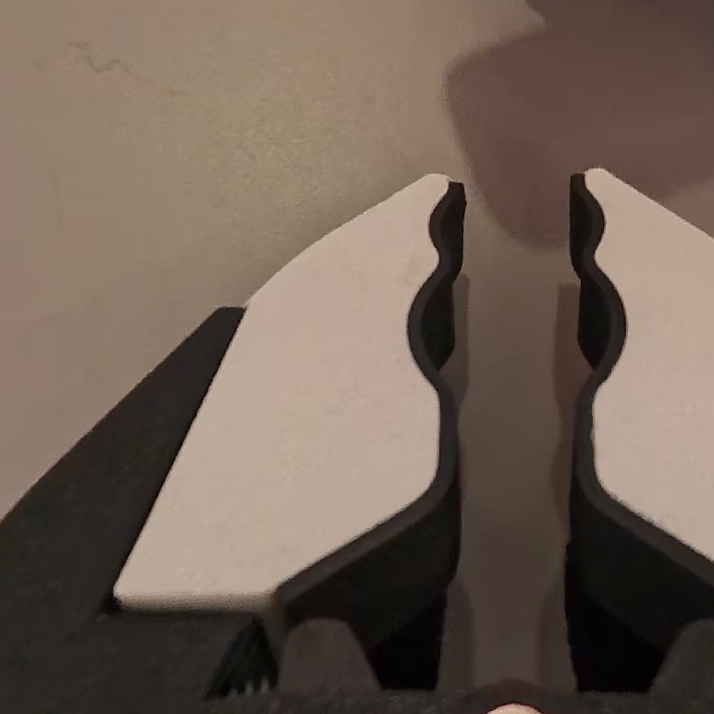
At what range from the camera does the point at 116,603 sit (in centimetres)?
7.2

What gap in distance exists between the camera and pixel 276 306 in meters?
0.099

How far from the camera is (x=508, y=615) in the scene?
0.157 meters

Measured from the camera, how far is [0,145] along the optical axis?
0.560 ft

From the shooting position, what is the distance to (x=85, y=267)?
16.7 centimetres
